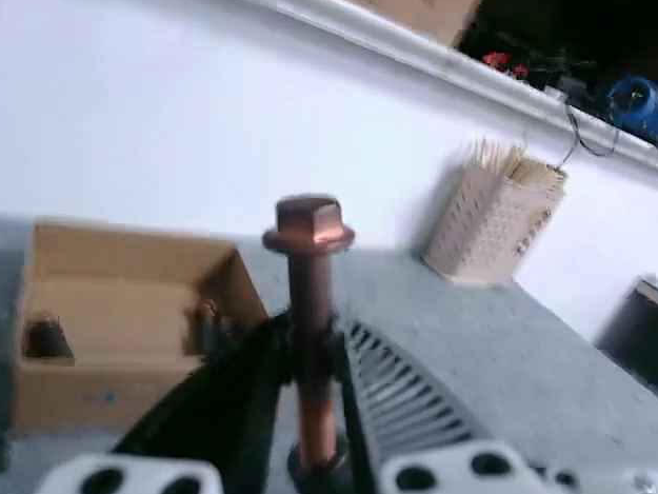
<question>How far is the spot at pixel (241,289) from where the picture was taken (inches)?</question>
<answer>approximately 15.7 inches</answer>
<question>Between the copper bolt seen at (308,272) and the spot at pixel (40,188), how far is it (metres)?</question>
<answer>approximately 0.408 metres</answer>
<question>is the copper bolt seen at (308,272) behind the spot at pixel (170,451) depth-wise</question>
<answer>yes</answer>
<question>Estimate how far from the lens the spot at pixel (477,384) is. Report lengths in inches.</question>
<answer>approximately 18.4 inches</answer>
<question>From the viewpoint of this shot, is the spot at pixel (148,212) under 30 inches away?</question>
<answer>yes</answer>
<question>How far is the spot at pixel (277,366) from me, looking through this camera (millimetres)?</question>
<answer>approximately 111 millimetres</answer>
